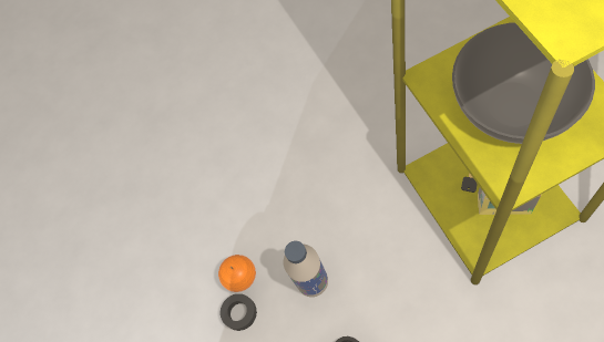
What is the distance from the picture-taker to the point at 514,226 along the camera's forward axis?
3.181 ft

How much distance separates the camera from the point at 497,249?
0.958m

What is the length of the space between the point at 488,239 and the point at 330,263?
1.064 ft

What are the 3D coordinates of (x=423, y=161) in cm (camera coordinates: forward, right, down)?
(104.6, 21.8, -1.8)

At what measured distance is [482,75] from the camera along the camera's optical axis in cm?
74.2

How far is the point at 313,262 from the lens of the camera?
0.870 meters

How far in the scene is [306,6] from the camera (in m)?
1.245

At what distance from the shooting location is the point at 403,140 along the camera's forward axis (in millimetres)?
938

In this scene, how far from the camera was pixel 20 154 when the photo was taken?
119.9cm

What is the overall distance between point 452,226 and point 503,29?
38.3 cm

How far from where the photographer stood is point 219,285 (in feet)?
3.343

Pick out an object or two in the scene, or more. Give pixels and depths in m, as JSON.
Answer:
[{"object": "bowl", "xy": [513, 84], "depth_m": 0.741}, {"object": "bottle", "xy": [305, 269], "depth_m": 0.864}]

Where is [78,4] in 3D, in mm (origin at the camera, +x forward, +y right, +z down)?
(1347, -498, -371)
